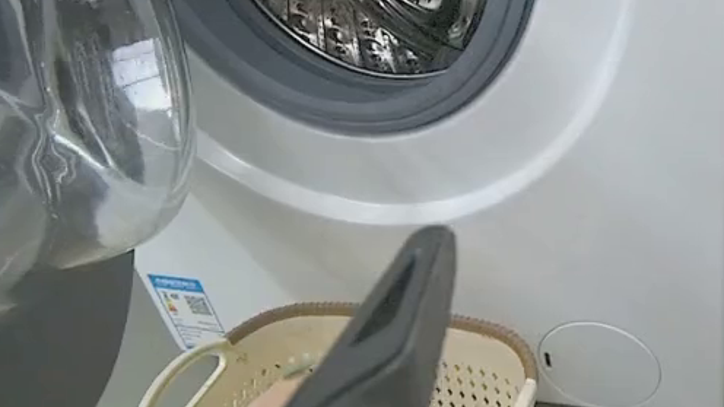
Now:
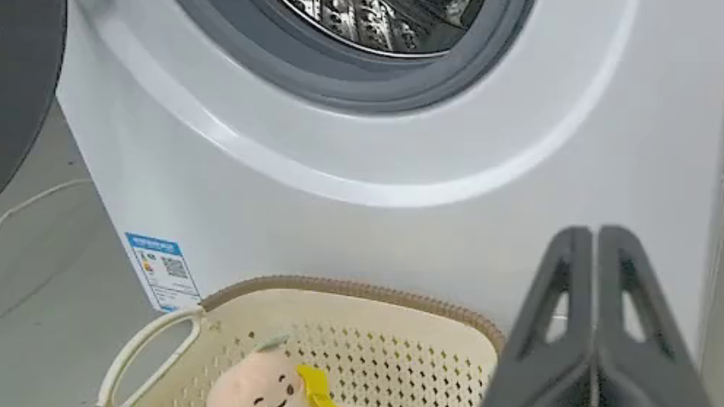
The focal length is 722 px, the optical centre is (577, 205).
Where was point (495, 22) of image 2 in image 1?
[496, 30]
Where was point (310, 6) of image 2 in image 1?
[314, 38]
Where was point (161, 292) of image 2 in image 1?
[186, 331]
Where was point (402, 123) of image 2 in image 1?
[411, 140]
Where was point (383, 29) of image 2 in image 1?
[387, 57]
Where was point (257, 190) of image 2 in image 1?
[274, 220]
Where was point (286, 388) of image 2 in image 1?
out of view
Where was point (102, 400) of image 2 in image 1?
out of view
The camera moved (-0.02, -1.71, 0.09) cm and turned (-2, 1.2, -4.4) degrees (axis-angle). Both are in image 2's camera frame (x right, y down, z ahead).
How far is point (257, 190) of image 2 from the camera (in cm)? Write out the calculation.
In image 1: (274, 220)
Lens distortion: small
Without the rotation = (274, 220) rotated by (2, -1.2, 4.4) degrees = (257, 171)
Shift in y = 171 − 190 = -19 px
Pixels from centre = 171 − 205 = -34 px
Depth = (focal length × move down − pixels from centre × move ahead) ÷ shift = (722 × (-1.71) − (-34) × 0.09) ÷ (-19) = (-1234.62 − (-3.06)) ÷ (-19) = -1231.56 ÷ (-19) = 64.8 cm
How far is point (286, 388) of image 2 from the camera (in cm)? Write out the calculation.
In image 1: out of view, so can't triangulate
Depth ≈ 57.2 cm
